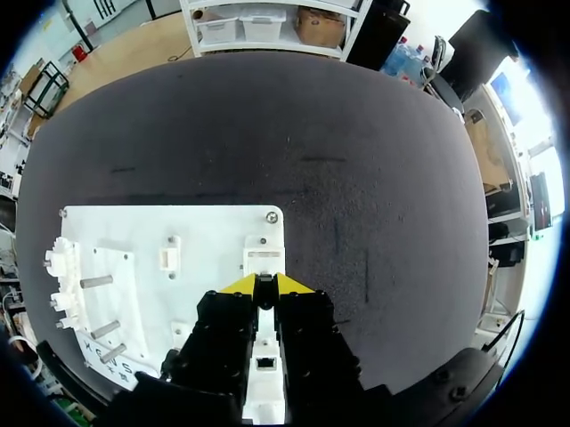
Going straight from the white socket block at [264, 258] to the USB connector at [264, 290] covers 1.1 inches.
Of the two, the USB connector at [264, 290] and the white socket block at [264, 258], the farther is the white socket block.
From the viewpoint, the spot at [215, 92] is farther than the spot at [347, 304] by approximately 1.1 inches.
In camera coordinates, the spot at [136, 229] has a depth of 5.5 inches.
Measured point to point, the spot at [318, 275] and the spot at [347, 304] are 1.8 inches apart.
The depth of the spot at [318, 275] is 6.1 inches.
